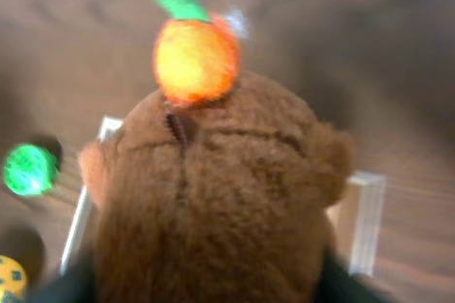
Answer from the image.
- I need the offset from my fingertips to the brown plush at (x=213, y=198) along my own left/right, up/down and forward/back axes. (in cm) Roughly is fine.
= right by 0, up by 3, back by 2
